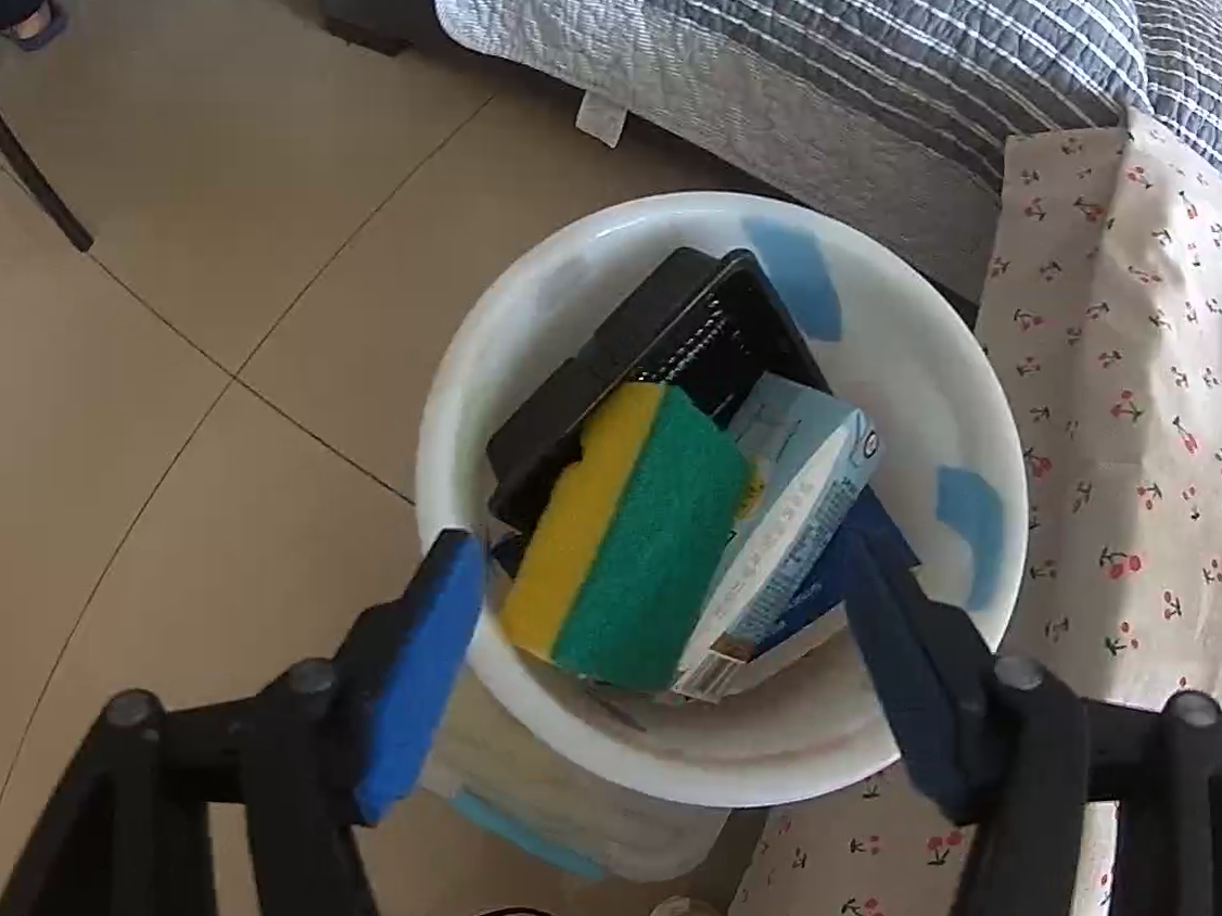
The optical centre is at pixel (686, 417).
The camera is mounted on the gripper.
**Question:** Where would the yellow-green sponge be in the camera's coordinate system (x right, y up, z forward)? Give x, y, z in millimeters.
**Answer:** (-8, -43, 182)

